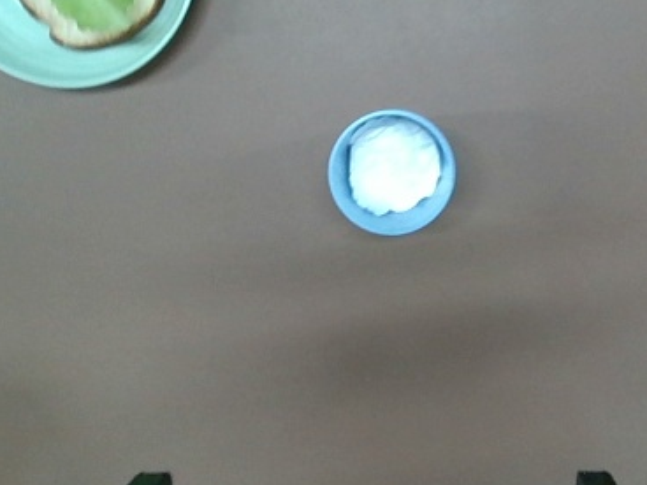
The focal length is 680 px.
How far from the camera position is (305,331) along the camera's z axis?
22.25 inches

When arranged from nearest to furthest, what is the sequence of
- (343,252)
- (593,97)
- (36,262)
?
(593,97) → (343,252) → (36,262)

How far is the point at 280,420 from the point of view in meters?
0.59

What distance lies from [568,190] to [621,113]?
0.07m

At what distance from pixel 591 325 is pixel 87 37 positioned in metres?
0.44

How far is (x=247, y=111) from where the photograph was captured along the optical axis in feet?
1.75

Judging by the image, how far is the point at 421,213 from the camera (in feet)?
1.57

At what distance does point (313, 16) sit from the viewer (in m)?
0.51

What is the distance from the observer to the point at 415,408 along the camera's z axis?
0.57 meters

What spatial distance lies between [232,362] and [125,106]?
22.0 cm

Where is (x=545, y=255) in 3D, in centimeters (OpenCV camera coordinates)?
(17.7, 1.1, 52.5)

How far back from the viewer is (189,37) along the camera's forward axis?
525 mm

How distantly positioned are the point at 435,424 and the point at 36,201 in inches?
14.49

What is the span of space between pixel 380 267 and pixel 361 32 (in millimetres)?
182

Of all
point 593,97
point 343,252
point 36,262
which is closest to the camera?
point 593,97

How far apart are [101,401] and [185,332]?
97 millimetres

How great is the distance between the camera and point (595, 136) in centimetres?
49.9

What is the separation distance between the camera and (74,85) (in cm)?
52.3

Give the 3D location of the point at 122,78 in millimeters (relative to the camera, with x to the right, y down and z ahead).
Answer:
(-150, -125, 539)

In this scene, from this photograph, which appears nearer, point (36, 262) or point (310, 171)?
point (310, 171)

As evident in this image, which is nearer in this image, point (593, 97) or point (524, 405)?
point (593, 97)

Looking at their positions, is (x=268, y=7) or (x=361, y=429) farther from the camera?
(x=361, y=429)

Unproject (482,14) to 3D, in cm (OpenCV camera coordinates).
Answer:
(11.8, -17.0, 49.2)
